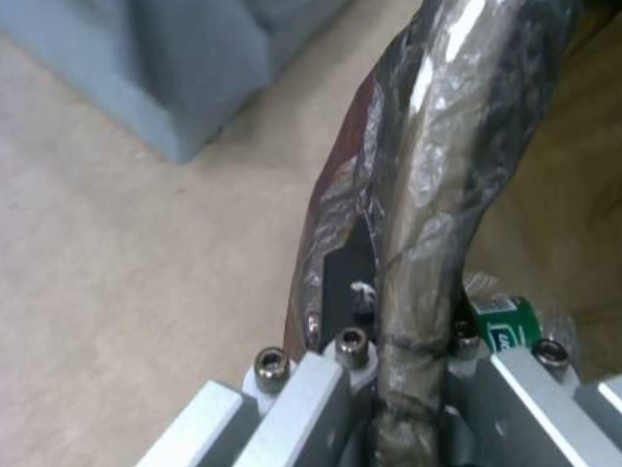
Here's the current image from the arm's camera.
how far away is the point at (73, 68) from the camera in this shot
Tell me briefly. Looks like 538 mm.
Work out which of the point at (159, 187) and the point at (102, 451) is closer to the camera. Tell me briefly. The point at (102, 451) is the nearer one.
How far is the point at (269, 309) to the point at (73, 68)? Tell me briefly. I get 360 mm.
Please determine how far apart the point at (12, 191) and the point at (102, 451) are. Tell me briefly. Looks like 289 mm.
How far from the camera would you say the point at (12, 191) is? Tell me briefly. Depth: 501 mm.
